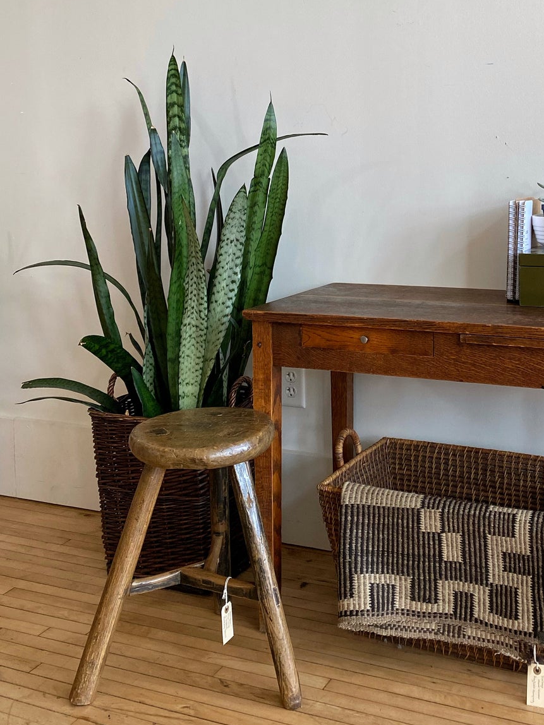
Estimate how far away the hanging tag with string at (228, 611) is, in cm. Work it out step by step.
Edge pixels: (225, 578), (228, 642)
Physical size ≈ 14.5 cm
Apparent size = √((228 - 225)² + (642 - 578)²) = 64 px
Focal length ≈ 880 px
Depth = focal length × physical size / apparent size = 880 × 14.5 / 64 = 199.4 cm
